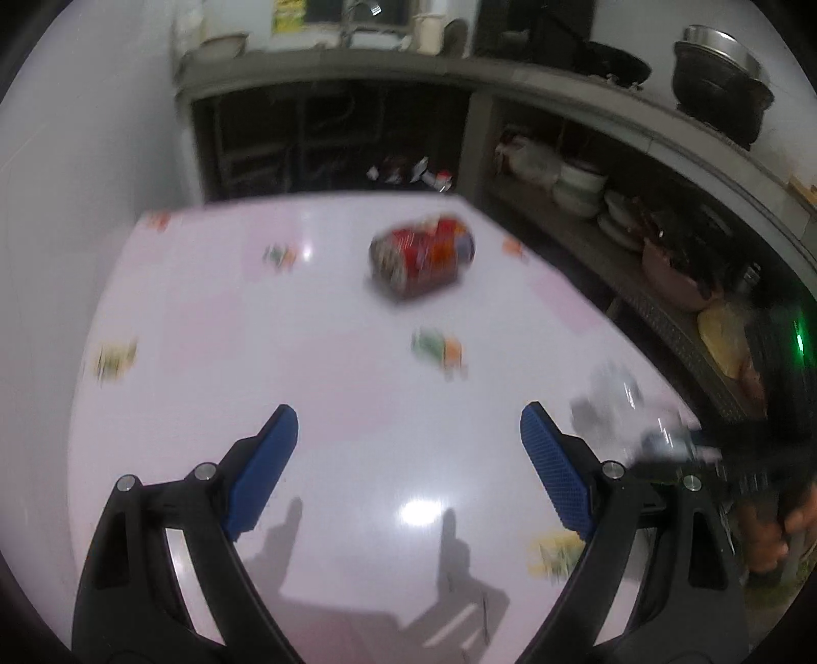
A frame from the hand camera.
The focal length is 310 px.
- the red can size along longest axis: 10 centimeters.
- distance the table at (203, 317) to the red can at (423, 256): 21 centimeters.
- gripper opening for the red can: 7 centimeters.
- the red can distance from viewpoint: 26 centimeters.
